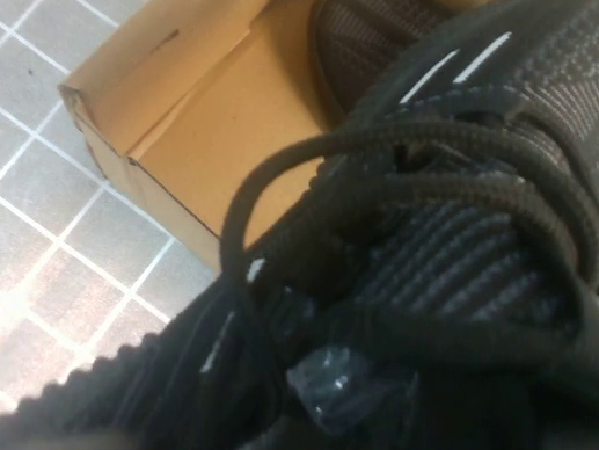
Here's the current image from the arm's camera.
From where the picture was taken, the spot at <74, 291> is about 369 millimeters away.
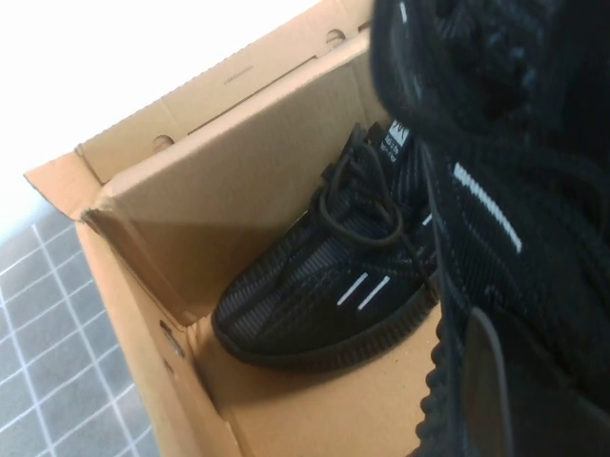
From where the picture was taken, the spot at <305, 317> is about 322 millimeters away.
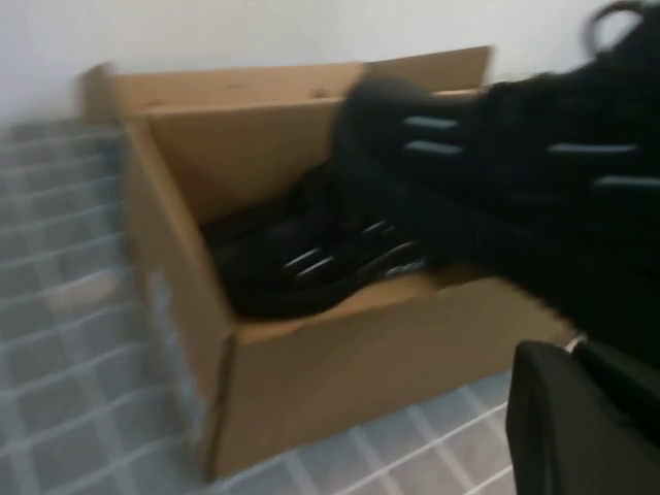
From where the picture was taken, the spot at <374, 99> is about 276 millimeters away.
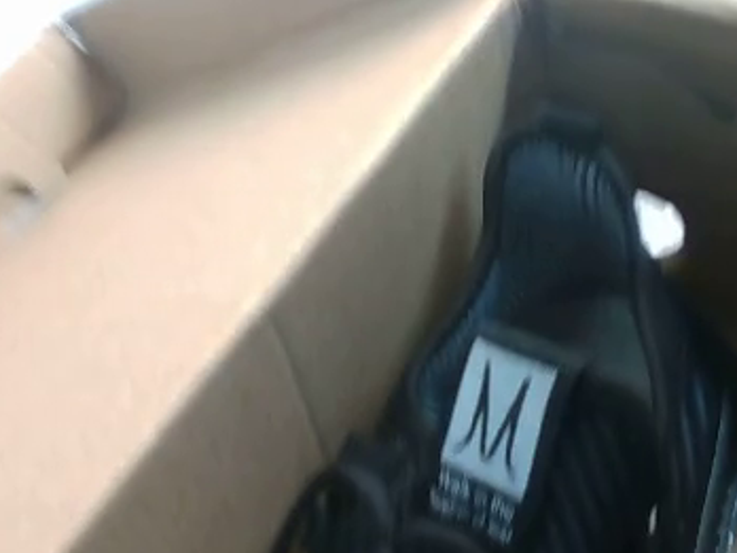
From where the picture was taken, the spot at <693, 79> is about 333 millimeters away.
